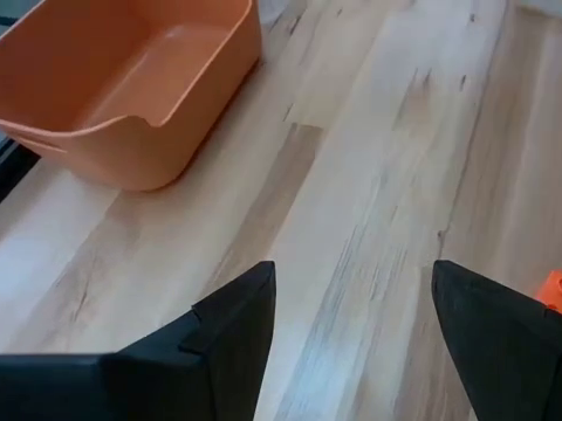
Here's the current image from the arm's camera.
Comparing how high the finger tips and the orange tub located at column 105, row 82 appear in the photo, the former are lower.
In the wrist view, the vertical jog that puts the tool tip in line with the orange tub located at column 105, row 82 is 51 mm up.
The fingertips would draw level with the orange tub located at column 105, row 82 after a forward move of 255 mm.
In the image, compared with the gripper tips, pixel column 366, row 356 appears lower.
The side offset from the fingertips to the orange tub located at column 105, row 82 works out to 199 mm to the left.
